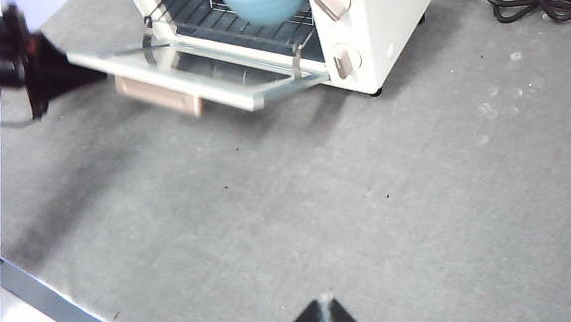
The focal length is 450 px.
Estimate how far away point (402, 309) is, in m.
0.441
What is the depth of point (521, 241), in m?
0.450
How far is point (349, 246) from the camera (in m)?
0.487
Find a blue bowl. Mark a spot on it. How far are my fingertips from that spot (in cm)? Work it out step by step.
Where the fingertips would meet: at (325, 310), depth ≈ 13.4 cm
Blue bowl: at (271, 8), depth ≈ 48.8 cm
Ahead = object depth − fingertip depth = 48.8 − 13.4 = 35.4 cm
Right of the fingertips ≈ -6.0 cm
Down from the fingertips ≈ -25.9 cm
Distance = √(ahead² + right² + down²) = √(35.4² + (-6.0)² + (-25.9)²) = 44.3 cm
